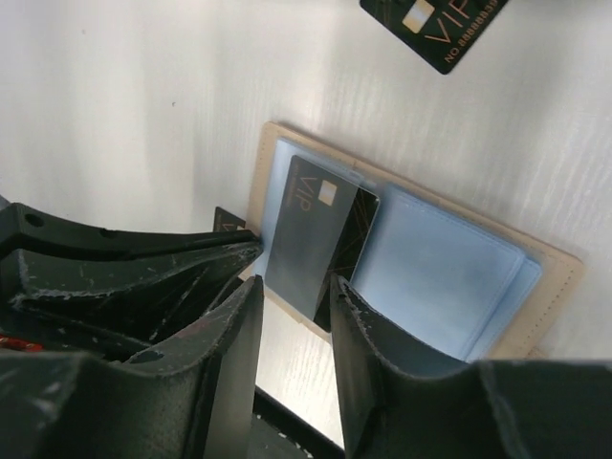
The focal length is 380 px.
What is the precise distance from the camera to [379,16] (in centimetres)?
16.1

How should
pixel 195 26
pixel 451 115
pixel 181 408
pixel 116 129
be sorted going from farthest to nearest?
pixel 116 129, pixel 195 26, pixel 451 115, pixel 181 408

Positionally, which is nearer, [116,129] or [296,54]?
[296,54]

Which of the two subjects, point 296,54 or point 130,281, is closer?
point 130,281

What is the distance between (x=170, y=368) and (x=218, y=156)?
0.630 ft

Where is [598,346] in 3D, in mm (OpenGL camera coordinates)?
(110, -43, -140)

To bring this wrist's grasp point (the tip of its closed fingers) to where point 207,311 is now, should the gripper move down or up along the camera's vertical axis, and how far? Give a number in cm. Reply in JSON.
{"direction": "down", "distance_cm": 2.6}

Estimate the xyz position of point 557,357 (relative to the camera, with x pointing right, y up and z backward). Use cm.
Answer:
(10.1, -5.0, -14.9)

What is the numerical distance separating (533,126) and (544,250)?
0.047 metres

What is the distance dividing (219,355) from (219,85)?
192mm

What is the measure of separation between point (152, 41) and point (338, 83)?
15.3 centimetres

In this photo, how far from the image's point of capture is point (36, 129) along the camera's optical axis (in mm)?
396

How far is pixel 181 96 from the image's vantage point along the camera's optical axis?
248mm

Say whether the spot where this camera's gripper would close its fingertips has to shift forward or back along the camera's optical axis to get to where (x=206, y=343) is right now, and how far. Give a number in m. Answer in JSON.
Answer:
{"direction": "back", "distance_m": 0.067}

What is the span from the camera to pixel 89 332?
16.0 cm

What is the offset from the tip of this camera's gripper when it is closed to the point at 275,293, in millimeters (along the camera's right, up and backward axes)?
(-15, -17, -84)

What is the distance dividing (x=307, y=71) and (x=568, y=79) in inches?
4.40

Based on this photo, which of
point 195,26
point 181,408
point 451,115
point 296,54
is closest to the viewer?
point 181,408

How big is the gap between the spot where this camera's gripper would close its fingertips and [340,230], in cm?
5.0

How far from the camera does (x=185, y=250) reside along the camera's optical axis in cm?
19.7

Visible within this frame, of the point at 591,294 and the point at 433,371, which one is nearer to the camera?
the point at 433,371

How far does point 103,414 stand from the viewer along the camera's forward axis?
32 millimetres

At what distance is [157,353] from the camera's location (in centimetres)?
7.5

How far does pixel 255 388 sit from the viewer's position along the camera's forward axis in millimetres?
104

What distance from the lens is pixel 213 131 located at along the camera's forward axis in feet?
0.778

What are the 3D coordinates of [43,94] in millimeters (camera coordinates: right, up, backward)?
(-261, 138, -368)

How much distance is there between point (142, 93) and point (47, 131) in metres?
0.184
